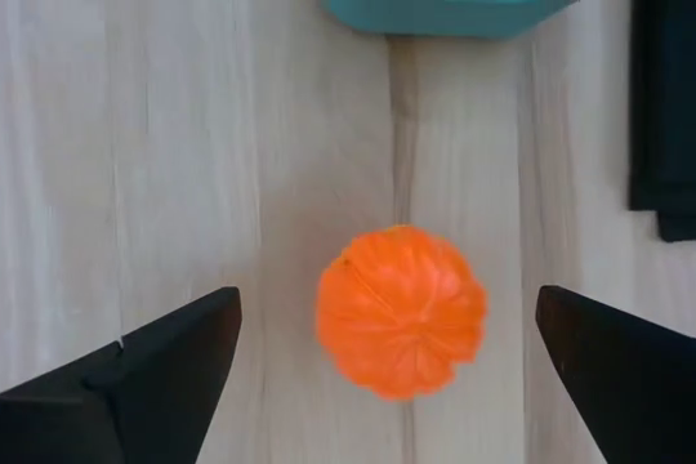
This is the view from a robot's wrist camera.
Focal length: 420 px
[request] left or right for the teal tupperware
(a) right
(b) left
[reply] a
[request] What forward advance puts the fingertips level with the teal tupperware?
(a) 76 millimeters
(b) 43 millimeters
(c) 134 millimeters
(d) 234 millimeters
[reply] b
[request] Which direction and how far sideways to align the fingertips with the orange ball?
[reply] right by 2 millimeters
